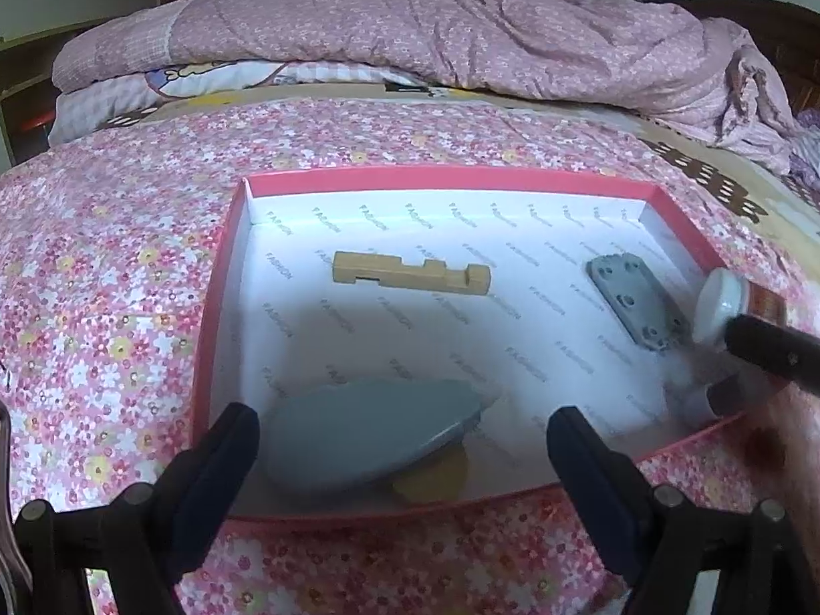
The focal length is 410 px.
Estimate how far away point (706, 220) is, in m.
0.259
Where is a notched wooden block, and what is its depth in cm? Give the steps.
Position in the image: (412, 273)
Edges: (332, 266), (491, 280)
Size in the image = √((491 - 332)² + (280 - 266)²) = 160 px
True size ≈ 7.7 cm
Distance from the camera = focal length · true size / size in the image = 410 · 7.7 / 160 = 19.7 cm
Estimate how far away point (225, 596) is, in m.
0.104
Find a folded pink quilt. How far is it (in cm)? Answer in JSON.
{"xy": [418, 29], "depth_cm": 61.2}
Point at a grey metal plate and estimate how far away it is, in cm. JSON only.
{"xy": [639, 303], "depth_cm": 20.4}
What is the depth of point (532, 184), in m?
0.246
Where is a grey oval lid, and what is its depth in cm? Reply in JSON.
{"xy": [371, 433], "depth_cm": 12.2}
